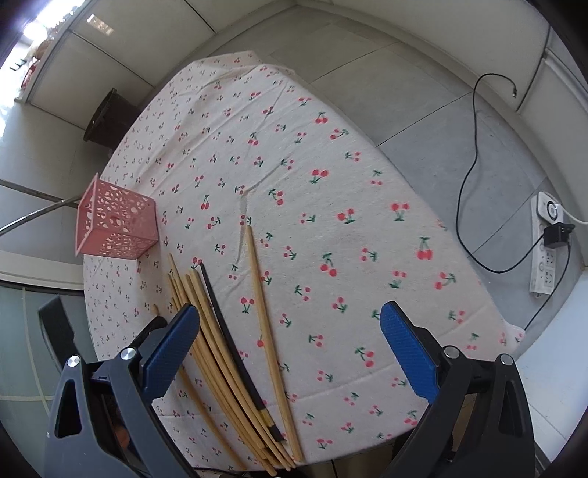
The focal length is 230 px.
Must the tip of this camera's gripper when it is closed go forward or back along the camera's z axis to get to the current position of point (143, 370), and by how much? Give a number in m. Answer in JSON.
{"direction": "back", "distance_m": 0.071}

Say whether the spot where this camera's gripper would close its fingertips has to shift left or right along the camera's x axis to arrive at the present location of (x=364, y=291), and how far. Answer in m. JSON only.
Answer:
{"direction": "right", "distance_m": 0.055}

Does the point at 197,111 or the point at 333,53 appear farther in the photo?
the point at 333,53

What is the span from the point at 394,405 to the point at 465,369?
0.123 meters

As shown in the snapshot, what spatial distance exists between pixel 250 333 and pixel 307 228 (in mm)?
106

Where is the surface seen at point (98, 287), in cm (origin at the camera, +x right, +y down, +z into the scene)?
(-39.0, 9.0, 33.2)

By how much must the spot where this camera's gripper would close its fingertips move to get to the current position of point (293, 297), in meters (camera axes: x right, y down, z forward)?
(0.001, 0.008, 0.053)

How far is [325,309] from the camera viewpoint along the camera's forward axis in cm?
17.1

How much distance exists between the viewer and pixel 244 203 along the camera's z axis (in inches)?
8.46

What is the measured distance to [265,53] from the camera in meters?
0.642

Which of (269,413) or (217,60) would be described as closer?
(269,413)

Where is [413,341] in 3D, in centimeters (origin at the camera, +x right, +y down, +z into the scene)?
(4.9, 3.9, 7.5)

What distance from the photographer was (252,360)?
0.610 feet

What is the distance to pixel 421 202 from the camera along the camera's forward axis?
15.5cm

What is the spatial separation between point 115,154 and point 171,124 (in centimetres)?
23.6

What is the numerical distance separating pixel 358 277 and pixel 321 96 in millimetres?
546

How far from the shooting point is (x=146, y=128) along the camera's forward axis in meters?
0.336

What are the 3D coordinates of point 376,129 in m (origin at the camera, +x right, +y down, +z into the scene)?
(0.197, -0.258, 0.445)

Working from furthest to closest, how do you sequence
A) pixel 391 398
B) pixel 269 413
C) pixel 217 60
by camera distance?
pixel 217 60
pixel 269 413
pixel 391 398

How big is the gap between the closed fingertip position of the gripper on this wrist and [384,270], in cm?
7.7

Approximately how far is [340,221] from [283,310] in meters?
0.087

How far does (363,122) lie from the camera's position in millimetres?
459

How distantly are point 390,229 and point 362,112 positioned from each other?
0.442 metres

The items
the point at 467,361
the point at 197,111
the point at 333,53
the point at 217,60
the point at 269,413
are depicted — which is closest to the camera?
the point at 467,361

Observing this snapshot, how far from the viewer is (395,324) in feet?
0.308

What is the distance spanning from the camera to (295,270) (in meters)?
0.185

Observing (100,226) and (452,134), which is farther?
(452,134)
